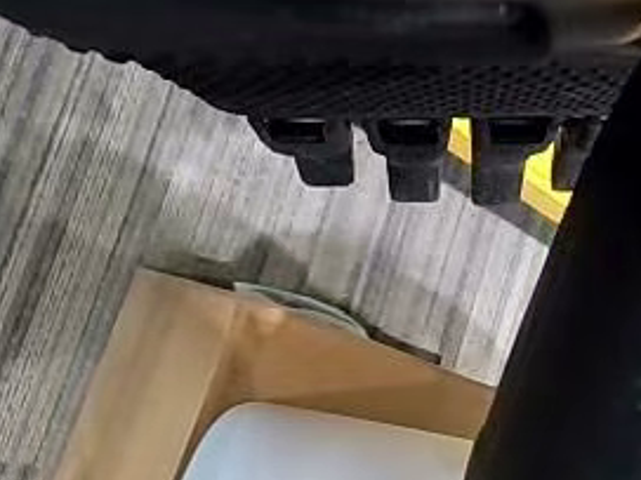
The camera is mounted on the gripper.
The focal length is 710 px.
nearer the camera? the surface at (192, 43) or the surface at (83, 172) The surface at (192, 43).
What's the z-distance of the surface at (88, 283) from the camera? 58.1 cm.
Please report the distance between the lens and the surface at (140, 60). 7.9 cm.
